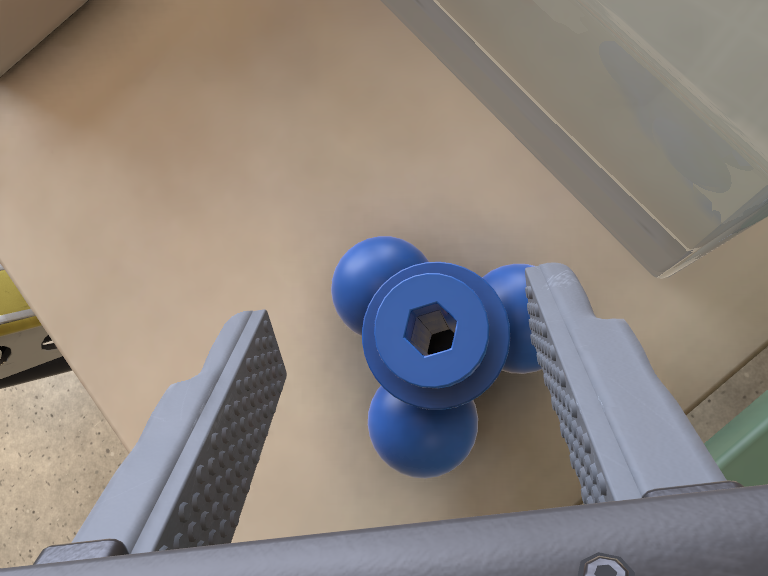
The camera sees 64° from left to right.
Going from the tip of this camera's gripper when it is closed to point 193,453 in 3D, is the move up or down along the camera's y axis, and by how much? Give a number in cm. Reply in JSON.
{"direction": "down", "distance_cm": 1.9}

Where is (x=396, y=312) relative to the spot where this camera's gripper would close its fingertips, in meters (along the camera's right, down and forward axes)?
(0.000, -0.001, 0.042)

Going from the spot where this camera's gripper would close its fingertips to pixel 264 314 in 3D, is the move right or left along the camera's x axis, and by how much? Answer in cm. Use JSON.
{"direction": "left", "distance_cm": 3.3}

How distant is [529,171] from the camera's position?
279 mm

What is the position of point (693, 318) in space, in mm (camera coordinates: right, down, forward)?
(129, 13, 258)

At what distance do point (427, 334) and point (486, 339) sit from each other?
6.9 centimetres

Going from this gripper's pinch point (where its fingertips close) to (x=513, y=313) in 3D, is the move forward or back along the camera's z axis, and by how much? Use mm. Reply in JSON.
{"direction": "forward", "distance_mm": 64}

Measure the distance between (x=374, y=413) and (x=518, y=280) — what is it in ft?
0.234

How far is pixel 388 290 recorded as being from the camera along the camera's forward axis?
0.212 metres

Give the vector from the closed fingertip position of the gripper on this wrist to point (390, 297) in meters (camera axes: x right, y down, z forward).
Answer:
(-0.002, -0.006, 0.043)

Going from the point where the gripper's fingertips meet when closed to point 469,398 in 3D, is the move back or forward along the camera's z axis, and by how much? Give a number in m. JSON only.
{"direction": "forward", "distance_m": 0.050}

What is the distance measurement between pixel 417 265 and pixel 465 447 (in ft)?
0.224

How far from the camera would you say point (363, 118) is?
0.296m

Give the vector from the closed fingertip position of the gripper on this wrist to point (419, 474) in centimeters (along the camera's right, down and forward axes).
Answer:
(0.9, 5.9, 7.1)

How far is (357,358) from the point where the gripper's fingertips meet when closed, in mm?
128

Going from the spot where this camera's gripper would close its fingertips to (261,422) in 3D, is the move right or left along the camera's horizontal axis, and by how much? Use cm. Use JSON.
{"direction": "left", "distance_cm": 3.1}

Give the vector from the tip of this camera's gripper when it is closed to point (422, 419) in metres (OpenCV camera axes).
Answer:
(0.010, 0.037, 0.063)

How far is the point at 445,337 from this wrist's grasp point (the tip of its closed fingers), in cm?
12.3

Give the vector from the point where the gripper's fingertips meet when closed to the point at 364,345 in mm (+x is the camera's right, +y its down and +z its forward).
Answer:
(-11, 11, 58)

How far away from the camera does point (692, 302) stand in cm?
25.9
